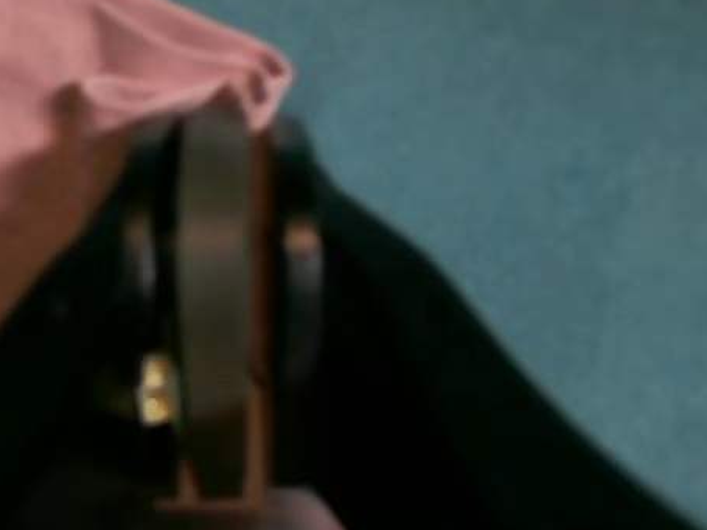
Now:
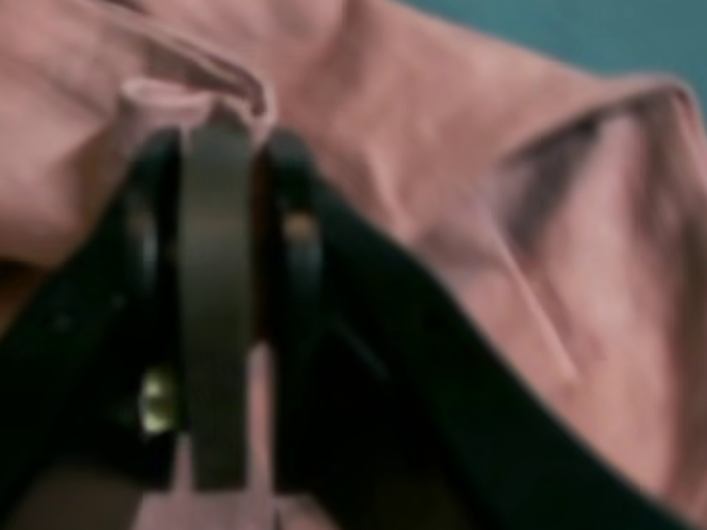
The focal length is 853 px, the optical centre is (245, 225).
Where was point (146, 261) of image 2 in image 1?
on the gripper
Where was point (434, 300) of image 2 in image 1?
on the gripper
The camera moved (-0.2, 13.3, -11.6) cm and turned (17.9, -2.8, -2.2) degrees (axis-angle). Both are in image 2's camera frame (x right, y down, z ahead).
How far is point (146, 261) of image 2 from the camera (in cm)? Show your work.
In image 1: it moves with the camera, so can't triangulate
Depth ≈ 9.0 cm
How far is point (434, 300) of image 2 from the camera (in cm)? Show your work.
In image 1: it moves with the camera, so can't triangulate
Depth ≈ 8.3 cm
